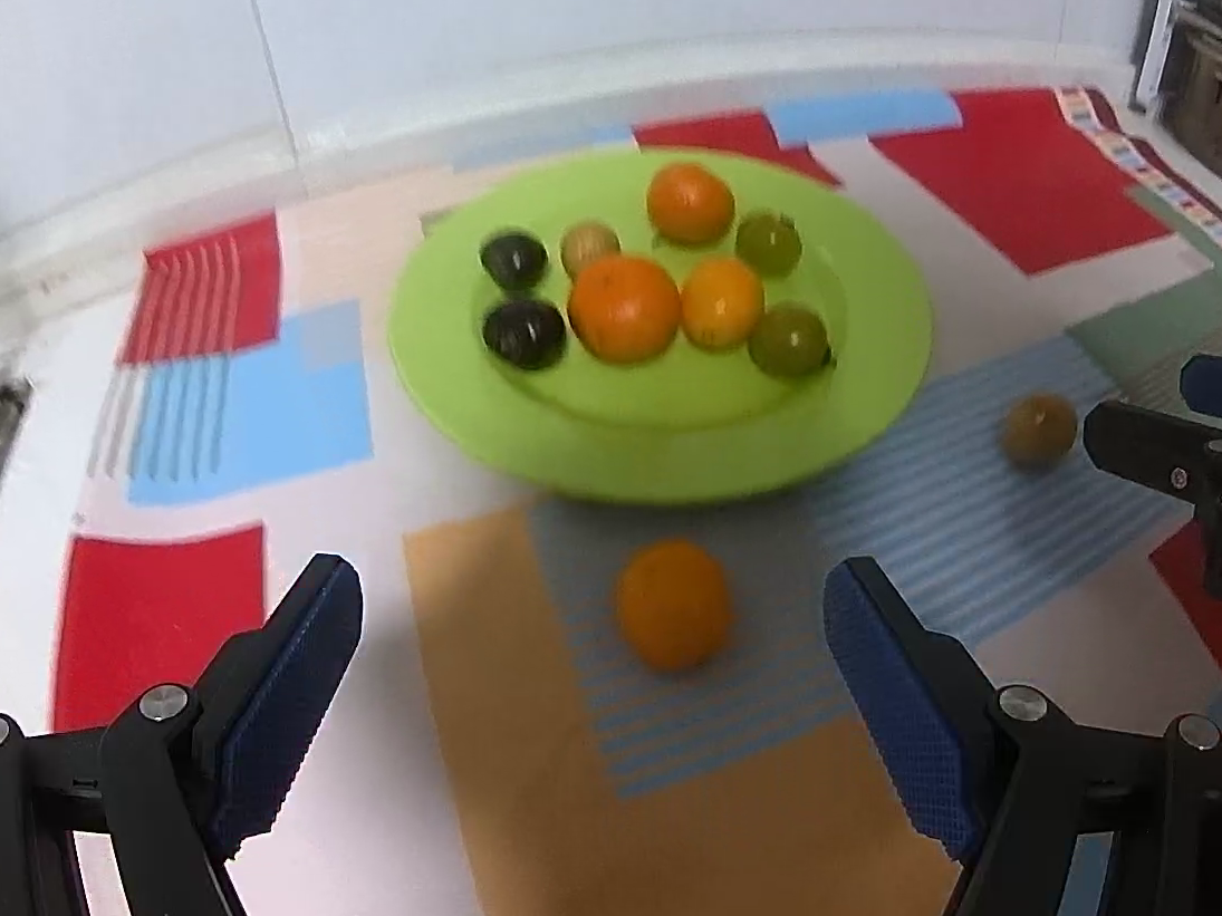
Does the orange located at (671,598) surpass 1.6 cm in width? Yes
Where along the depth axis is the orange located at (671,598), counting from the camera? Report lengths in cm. 16.8 cm
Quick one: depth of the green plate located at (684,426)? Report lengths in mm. 232 mm
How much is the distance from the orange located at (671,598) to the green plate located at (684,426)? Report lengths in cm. 7.7 cm
